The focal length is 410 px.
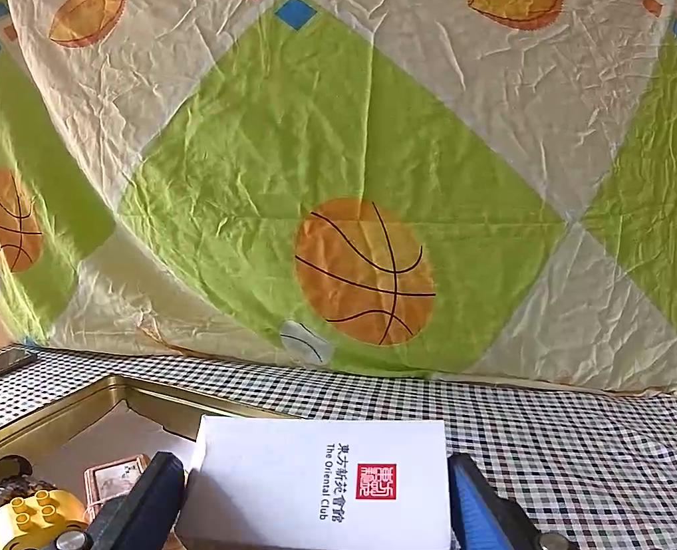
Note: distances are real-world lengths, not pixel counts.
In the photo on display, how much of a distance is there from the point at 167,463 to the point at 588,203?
48.4 centimetres

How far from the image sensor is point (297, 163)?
16.90 inches

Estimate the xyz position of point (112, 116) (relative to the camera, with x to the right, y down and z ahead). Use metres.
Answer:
(-0.275, -0.214, 0.432)

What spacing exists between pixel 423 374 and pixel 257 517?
1.305 ft

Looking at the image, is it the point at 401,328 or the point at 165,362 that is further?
the point at 165,362

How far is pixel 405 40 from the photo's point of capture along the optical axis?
406mm

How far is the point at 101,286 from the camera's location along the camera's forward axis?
48.2 centimetres

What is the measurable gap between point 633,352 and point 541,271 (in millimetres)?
178

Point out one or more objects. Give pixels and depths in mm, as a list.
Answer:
- yellow block (40, 520): 135 mm

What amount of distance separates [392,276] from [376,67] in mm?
236

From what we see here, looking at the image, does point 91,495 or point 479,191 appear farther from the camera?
point 479,191

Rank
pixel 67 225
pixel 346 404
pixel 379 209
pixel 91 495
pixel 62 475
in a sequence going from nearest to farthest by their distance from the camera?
pixel 91 495 < pixel 62 475 < pixel 346 404 < pixel 379 209 < pixel 67 225

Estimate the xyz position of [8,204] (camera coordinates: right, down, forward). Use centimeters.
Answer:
(-47.8, -13.2, 45.5)

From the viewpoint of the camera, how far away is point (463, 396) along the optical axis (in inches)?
17.25

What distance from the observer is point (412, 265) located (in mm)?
435

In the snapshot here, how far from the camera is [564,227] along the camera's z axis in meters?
0.416

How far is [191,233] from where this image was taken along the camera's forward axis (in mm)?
453

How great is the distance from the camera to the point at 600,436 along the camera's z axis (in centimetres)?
33.7
